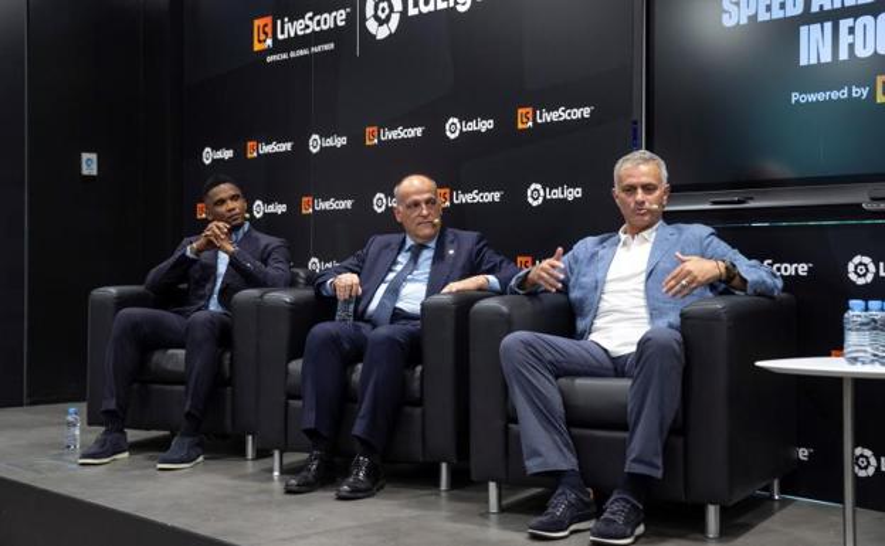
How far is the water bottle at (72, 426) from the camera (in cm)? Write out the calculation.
Edges: (73, 407), (73, 451)
Real size ~ 19.6 cm
Size in the image = 451 - 407 = 44 px
Focal length ~ 1050 px
Depth = focal length * real size / size in the image = 1050 * 19.6 / 44 = 467.7 cm
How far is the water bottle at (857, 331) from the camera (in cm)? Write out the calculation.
Edges: (857, 299), (857, 364)
Real size ~ 16.5 cm
Size in the image = 364 - 299 = 65 px
Depth = focal length * real size / size in the image = 1050 * 16.5 / 65 = 266.5 cm
